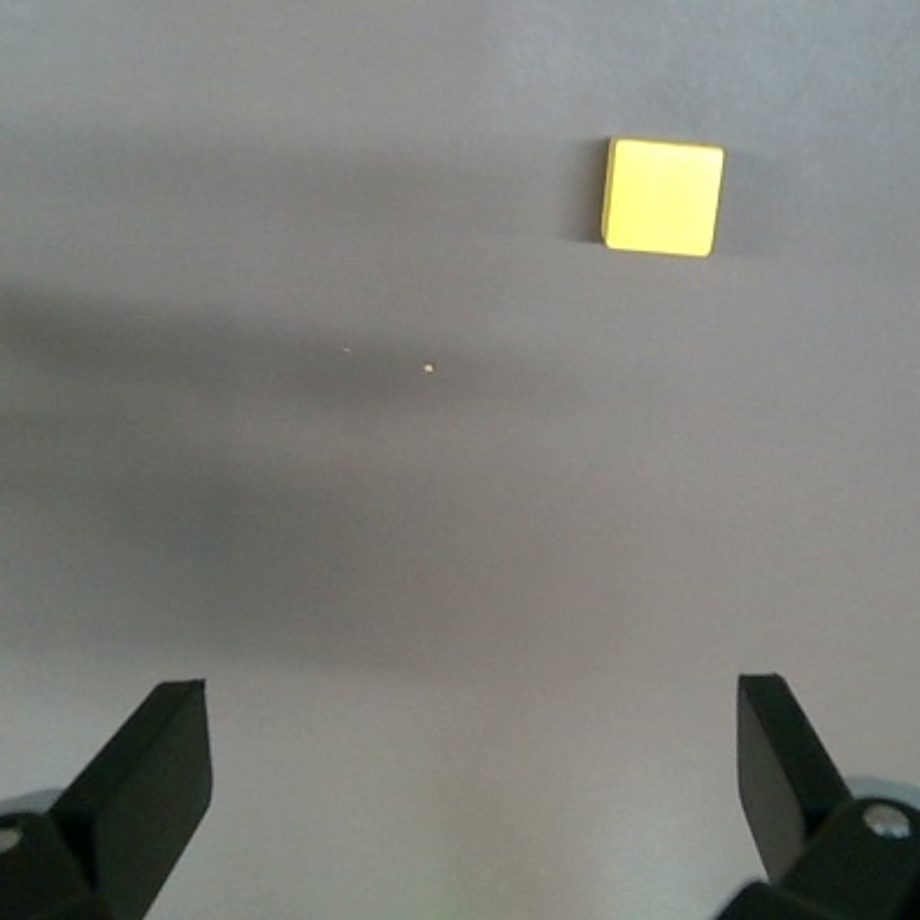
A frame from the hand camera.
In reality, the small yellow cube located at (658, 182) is 2.0 inches wide.
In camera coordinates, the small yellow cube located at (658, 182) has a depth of 15.9 inches.
